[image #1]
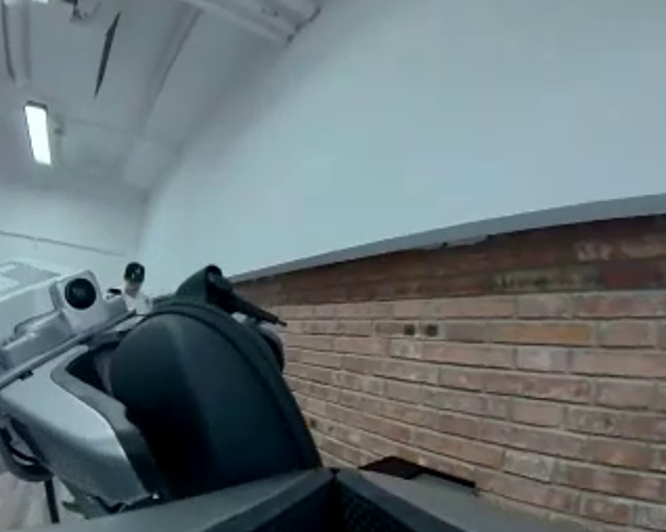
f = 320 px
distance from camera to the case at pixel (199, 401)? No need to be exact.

8 cm.

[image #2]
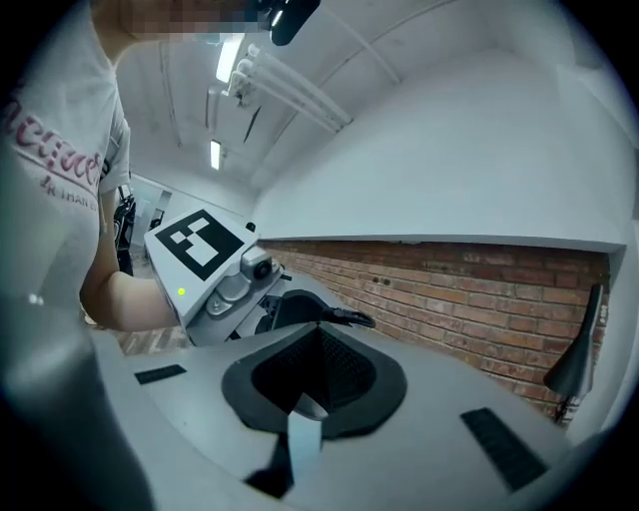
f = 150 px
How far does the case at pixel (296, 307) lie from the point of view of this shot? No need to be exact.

15 cm.

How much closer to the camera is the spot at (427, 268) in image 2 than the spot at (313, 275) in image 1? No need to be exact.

68 cm.

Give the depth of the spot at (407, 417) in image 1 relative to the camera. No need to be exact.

82 cm.

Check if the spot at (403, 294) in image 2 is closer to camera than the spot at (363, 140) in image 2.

Yep.

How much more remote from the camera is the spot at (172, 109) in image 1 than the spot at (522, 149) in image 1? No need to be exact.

239 cm.

